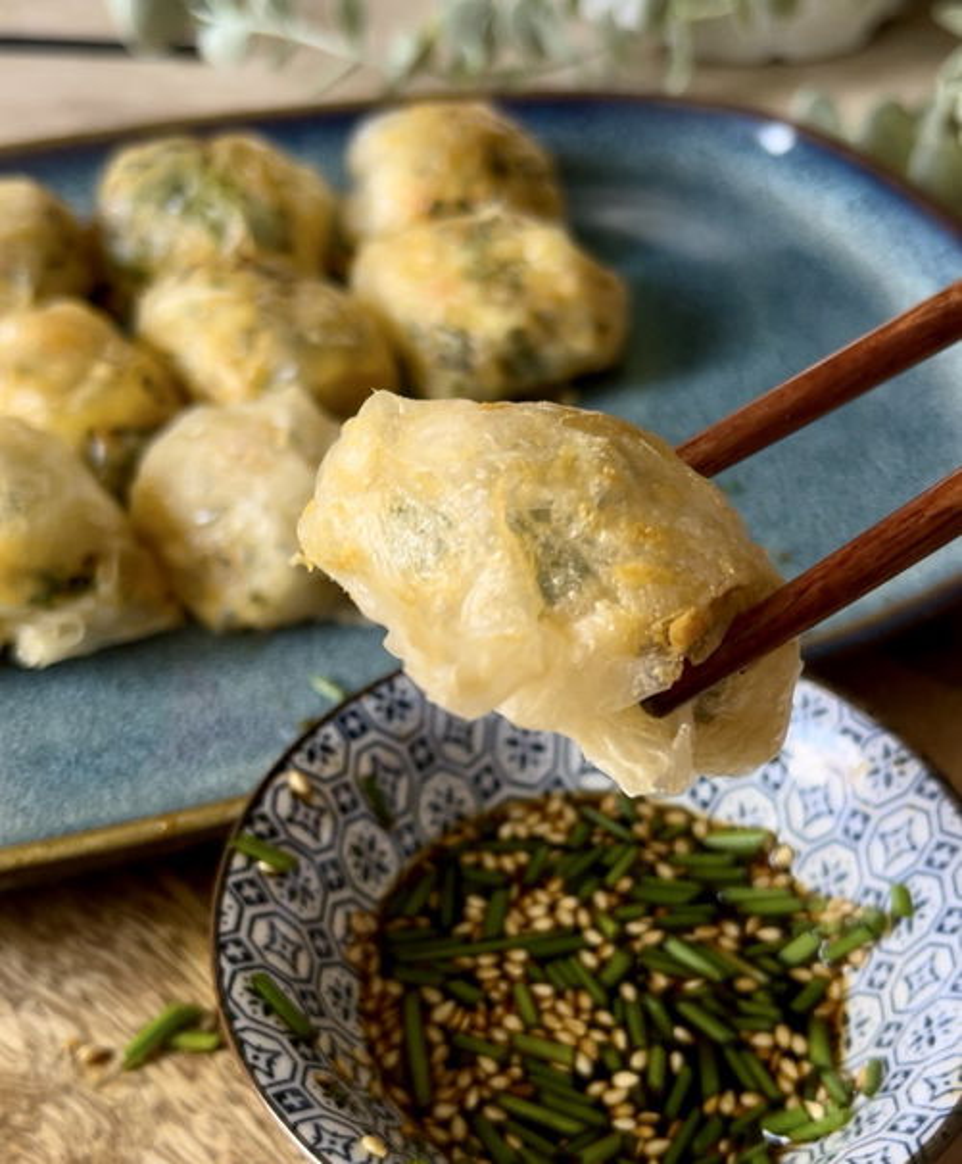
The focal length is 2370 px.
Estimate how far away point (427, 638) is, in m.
0.28
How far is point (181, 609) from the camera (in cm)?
39.7
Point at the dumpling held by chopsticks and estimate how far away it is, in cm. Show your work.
Location: (552, 577)
Endpoints: (336, 446), (786, 723)
Apparent size = √((786 - 336)² + (723 - 446)²) = 528 px
Physical size ≈ 6.2 cm
Depth = focal length · physical size / apparent size = 2370 · 6.2 / 528 = 27.8 cm
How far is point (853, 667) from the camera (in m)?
0.39
